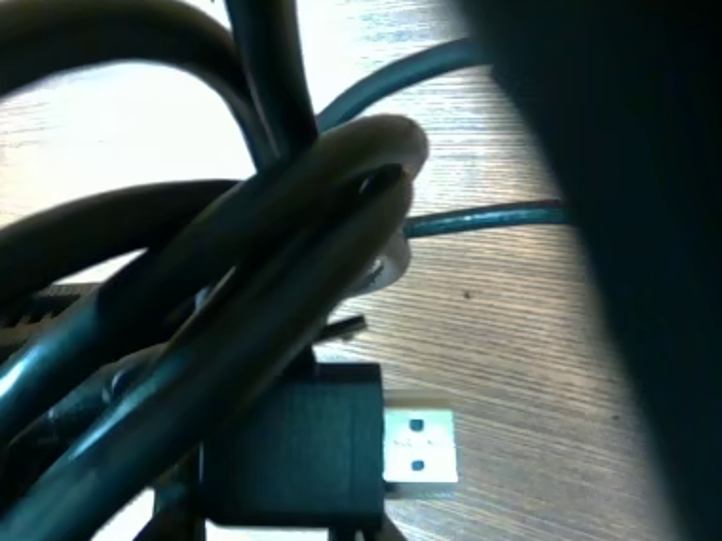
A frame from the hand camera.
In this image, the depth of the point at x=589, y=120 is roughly 264 mm.
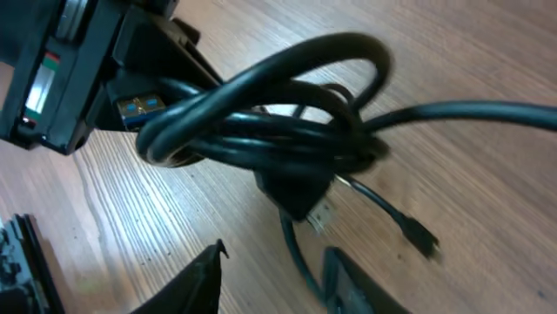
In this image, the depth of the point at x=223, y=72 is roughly 382 mm.
